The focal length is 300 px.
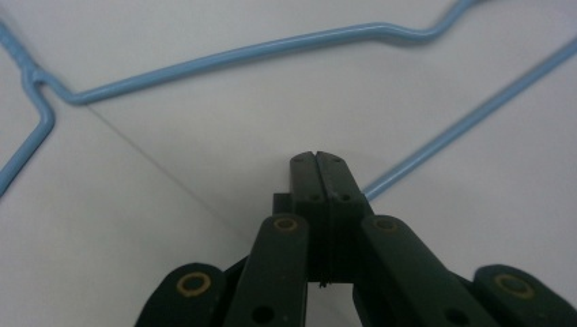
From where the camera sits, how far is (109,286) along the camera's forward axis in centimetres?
11.1

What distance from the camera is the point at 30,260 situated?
113 millimetres

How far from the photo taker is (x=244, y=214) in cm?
11.2

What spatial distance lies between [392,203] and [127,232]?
10.1cm

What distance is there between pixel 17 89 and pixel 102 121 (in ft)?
0.131

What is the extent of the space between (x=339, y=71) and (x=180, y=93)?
2.52 inches

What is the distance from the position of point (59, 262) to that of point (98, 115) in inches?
2.31

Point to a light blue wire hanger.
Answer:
[225,57]

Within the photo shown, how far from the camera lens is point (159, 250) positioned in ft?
0.366

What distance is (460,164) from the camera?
4.35 inches

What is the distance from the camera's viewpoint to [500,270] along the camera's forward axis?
2.30 inches

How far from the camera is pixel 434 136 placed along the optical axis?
112 mm

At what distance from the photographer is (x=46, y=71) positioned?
0.122 metres

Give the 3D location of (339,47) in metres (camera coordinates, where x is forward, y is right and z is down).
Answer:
(0.118, 0.021, -0.046)

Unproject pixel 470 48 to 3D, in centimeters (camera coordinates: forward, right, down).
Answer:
(11.5, 7.2, -4.5)
